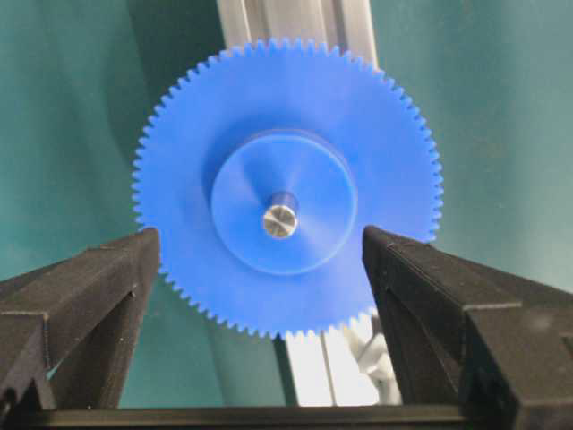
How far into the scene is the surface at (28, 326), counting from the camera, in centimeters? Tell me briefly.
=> In this image, the depth of the surface at (28, 326) is roughly 9.1 centimeters.
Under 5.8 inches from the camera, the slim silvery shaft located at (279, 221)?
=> No
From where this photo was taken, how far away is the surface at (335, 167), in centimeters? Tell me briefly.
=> The surface at (335, 167) lies at roughly 21.6 centimeters from the camera.
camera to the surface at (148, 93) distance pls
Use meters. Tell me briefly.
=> From the viewpoint of this photo, the surface at (148, 93) is 0.274 meters away.
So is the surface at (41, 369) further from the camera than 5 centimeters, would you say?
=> Yes
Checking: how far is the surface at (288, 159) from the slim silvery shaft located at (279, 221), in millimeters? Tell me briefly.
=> Straight-line distance, the surface at (288, 159) to the slim silvery shaft located at (279, 221): 26 millimeters.
